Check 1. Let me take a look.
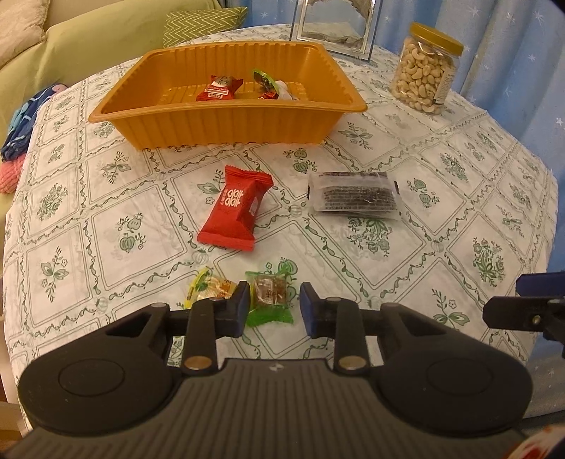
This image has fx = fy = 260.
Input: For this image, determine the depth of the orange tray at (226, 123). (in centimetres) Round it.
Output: Close to 24 cm.
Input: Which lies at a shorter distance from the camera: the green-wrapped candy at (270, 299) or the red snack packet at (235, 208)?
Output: The green-wrapped candy sits closer.
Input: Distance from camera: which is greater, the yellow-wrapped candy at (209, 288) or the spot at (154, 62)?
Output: The spot at (154, 62).
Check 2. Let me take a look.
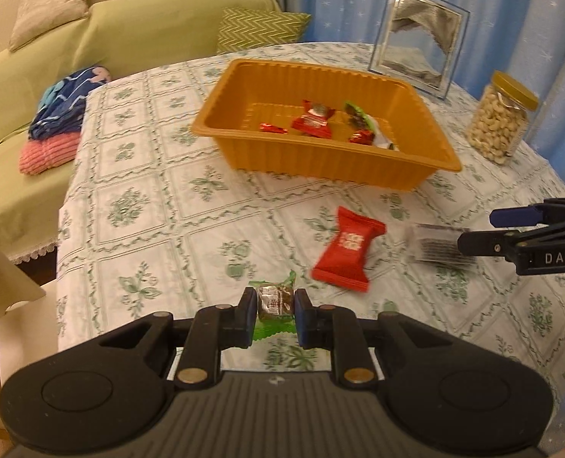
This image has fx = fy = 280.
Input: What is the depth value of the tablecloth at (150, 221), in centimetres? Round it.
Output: Its depth is about 25 cm.
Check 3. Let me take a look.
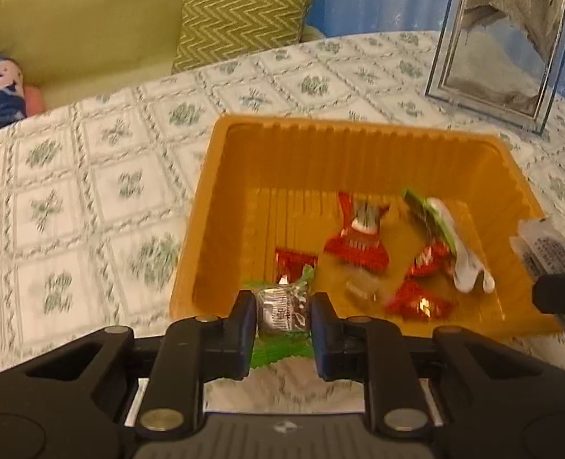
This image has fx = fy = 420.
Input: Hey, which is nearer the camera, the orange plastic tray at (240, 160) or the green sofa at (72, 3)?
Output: The orange plastic tray sits closer.
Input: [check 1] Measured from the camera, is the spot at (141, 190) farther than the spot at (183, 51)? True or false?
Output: false
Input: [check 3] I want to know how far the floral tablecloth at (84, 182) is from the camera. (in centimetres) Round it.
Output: I'd estimate 38 cm.
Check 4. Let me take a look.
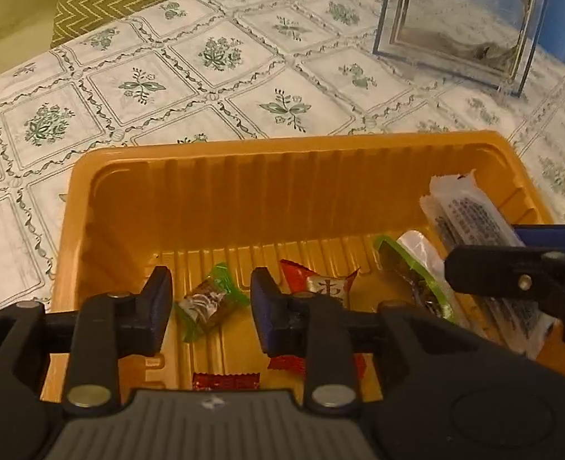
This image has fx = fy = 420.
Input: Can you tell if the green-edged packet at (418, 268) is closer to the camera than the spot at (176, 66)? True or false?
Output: true
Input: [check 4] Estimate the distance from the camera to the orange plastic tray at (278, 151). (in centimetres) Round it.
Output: Roughly 22 cm from the viewpoint.
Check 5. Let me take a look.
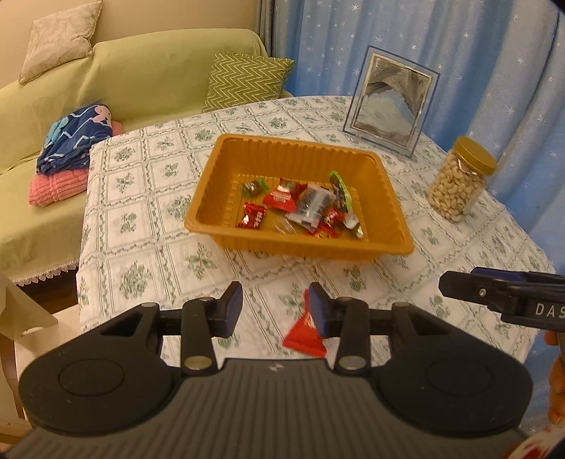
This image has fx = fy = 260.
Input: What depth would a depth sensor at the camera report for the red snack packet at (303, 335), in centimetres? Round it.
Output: The red snack packet at (303, 335) sits about 25 cm away.
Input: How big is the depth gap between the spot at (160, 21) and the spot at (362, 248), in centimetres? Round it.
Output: About 77 cm.
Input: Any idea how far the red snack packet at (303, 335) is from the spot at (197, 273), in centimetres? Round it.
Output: Roughly 15 cm.
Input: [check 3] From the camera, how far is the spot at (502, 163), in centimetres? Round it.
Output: Estimated at 34 cm.
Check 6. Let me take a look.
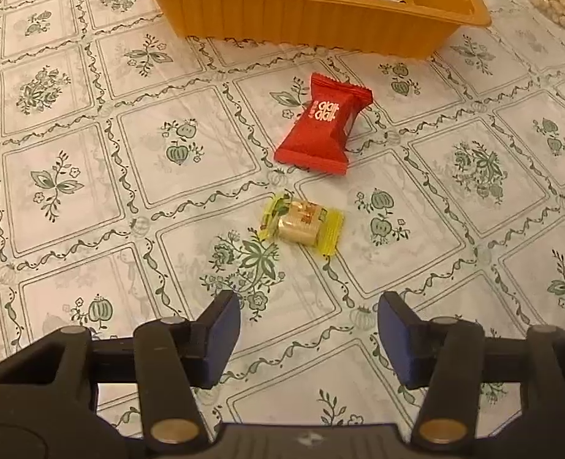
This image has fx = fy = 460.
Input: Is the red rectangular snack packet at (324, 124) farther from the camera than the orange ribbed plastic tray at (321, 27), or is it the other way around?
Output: Probably the orange ribbed plastic tray.
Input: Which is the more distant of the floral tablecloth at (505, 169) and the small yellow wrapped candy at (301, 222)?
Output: The floral tablecloth is farther.
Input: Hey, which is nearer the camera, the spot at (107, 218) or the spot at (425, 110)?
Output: Should be the spot at (107, 218).
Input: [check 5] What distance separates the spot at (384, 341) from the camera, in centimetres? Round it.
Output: The camera is 27 cm from the spot at (384, 341).
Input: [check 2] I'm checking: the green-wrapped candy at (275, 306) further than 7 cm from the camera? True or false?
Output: true
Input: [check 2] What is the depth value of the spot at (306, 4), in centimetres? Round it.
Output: Approximately 104 cm.
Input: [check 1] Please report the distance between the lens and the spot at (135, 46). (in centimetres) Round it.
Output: Estimated at 93 cm.
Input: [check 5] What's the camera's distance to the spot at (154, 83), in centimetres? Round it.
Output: That's 106 cm.
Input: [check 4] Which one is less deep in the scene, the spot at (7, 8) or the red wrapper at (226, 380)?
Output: That would be the red wrapper at (226, 380).
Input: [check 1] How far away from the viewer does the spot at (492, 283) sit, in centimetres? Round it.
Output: The spot at (492, 283) sits about 18 cm away.
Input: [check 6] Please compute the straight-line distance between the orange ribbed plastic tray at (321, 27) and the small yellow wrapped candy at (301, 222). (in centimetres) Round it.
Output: Looks like 16 cm.
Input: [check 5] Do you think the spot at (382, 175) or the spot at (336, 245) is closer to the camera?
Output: The spot at (336, 245) is closest.
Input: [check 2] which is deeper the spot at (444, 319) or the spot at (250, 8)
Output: I'd go with the spot at (250, 8).
